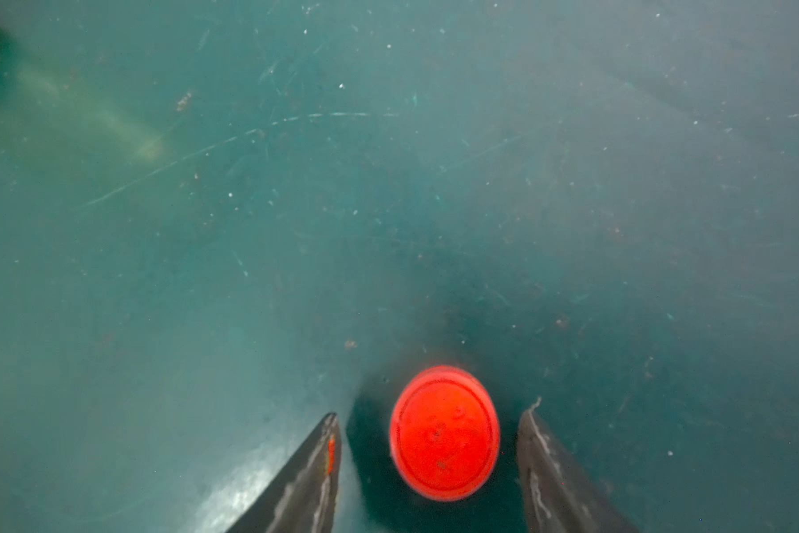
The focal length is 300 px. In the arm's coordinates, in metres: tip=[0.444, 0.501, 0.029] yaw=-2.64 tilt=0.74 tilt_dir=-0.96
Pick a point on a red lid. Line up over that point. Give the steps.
Red lid: at (445, 431)
Where the gripper would land: (423, 431)
Offset right in the picture ≈ 0.007 m
Offset up in the picture ≈ 0.002 m
Picture right, in the arm's axes = (cos(yaw), sin(yaw)) = (cos(-2.64), sin(-2.64)) = (-0.877, -0.481)
Picture up, in the arm's axes = (-sin(yaw), cos(yaw)) = (0.481, -0.877)
Move = offset right * picture right + offset up * picture up = 0.007 * (-0.877, -0.481) + 0.002 * (0.481, -0.877) = (-0.005, -0.005) m
New position = tip + move = (0.444, 0.501) + (-0.005, -0.005) = (0.439, 0.496) m
Distance to move = sqrt((-0.005)^2 + (-0.005)^2) = 0.007 m
Lined up before moving (within 0.02 m)? 0.007 < 0.02, so yes
